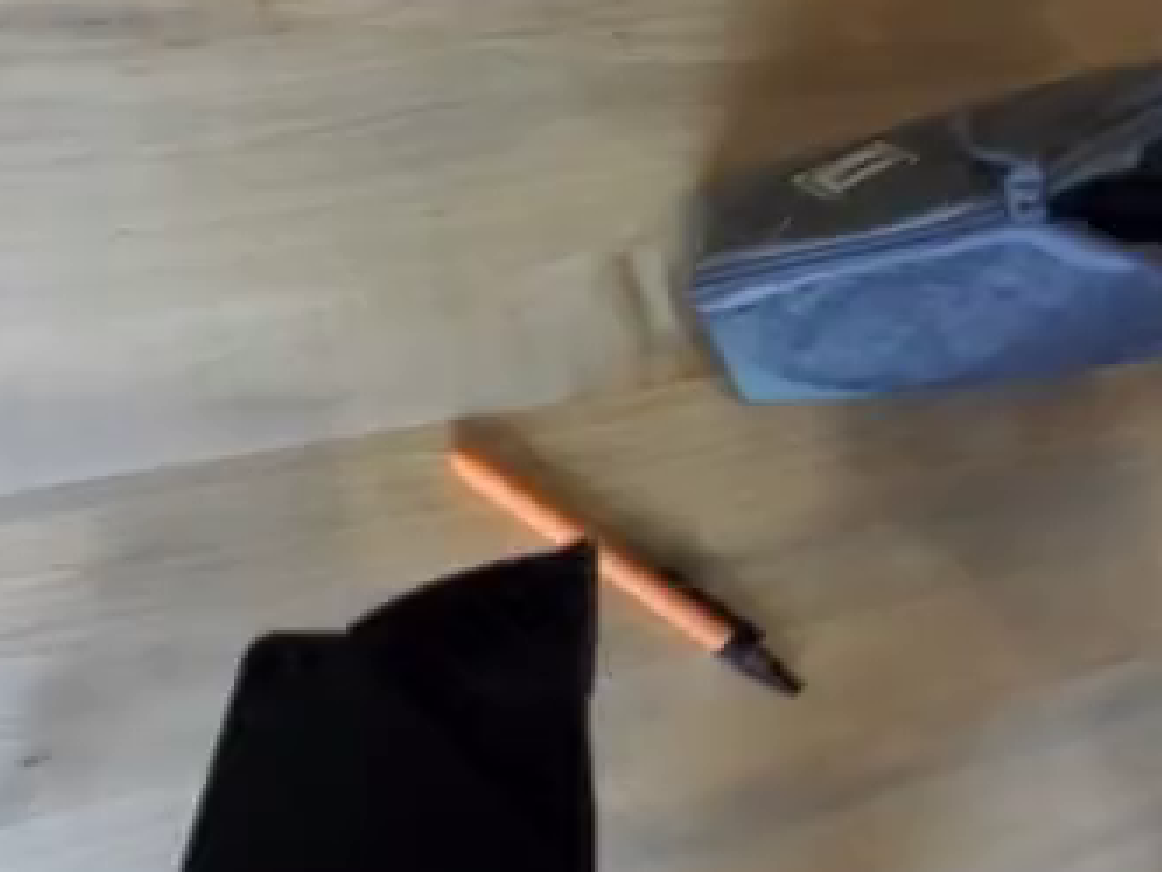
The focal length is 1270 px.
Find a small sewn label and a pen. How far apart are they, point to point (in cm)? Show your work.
Small sewn label: pixel (827, 180), depth ≈ 41.1 cm
Pen: pixel (677, 607), depth ≈ 42.6 cm
Offset in the image plane ≈ 14.7 cm
Depth offset = 42.6 − 41.1 = 1.5 cm
Straight-line distance = √(offset in the image plane² + depth offset²) = √(14.7² + 1.5²) = 14.8 cm
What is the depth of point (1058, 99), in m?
0.418
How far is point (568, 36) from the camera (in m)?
0.423
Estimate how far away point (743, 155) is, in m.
0.447
